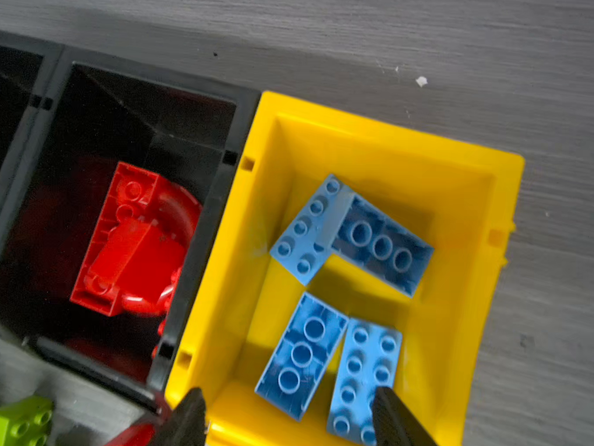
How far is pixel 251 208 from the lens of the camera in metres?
0.140

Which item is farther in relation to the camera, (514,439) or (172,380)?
(514,439)

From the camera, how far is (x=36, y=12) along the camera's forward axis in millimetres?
282

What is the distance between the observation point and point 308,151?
16.7 centimetres

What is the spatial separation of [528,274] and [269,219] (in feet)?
0.552

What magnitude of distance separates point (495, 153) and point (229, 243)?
0.120 meters

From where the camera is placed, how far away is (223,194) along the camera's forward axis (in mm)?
137

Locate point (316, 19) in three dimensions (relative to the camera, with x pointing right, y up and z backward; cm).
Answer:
(1.5, 15.1, -23.9)

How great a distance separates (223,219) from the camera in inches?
5.30

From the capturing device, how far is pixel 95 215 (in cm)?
20.1

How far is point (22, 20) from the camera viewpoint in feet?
0.927

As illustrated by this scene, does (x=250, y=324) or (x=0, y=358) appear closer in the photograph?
(x=250, y=324)

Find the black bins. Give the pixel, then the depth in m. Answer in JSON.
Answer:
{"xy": [162, 73], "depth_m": 0.154}

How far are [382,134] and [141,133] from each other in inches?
7.16

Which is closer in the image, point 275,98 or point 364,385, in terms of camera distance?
point 275,98

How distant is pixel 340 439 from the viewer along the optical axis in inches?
6.44

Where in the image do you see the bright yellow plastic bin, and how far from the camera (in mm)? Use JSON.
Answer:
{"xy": [476, 287], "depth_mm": 119}

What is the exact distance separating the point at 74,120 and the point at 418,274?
21.8 cm

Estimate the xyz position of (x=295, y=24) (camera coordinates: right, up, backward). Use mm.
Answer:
(-1, 148, -241)
